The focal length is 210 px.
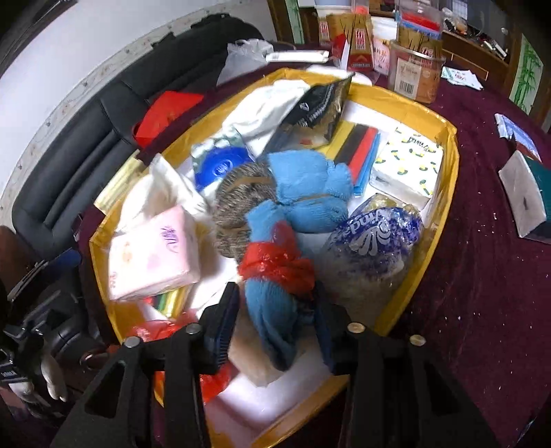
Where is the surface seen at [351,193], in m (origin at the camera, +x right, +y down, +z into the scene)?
(0.053, -0.026, 0.136)

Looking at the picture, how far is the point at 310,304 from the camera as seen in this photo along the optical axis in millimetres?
109

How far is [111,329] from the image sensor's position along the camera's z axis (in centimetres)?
14.9

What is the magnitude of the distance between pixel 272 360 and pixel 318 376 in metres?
0.038

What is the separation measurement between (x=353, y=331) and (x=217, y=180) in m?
0.149

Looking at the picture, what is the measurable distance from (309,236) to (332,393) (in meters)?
0.098

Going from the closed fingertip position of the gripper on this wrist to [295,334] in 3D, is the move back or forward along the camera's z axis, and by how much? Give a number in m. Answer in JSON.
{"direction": "back", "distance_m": 0.022}

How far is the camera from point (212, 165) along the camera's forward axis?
0.576ft

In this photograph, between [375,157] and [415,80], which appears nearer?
[375,157]

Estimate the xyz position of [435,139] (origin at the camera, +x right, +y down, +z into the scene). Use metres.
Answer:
(0.165, -0.095, 0.155)

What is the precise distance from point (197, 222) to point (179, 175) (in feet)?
0.161

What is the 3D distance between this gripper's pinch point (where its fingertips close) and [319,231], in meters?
0.048

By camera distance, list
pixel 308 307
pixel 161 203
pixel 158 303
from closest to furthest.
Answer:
pixel 308 307, pixel 158 303, pixel 161 203

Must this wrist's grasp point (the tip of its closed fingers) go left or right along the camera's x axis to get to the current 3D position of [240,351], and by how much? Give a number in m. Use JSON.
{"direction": "left", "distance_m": 0.020}

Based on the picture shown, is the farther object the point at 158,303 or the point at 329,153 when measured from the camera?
the point at 329,153

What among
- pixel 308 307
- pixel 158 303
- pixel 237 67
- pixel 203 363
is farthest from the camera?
pixel 237 67

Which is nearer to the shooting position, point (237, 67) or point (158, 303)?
point (158, 303)

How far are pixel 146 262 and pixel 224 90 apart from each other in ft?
1.040

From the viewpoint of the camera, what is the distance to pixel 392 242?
0.113 metres

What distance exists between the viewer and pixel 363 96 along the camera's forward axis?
0.188 meters

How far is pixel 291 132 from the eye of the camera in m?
0.155

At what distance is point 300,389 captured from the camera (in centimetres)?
10.9

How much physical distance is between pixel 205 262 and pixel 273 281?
8.0 cm

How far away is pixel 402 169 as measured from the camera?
13.9 centimetres

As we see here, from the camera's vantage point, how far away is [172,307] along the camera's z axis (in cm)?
13.4

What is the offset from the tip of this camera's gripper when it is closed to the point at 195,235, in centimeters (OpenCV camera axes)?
(-5.8, -3.4, 1.6)

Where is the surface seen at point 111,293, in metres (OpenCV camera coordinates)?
(-0.118, 0.044, 0.116)
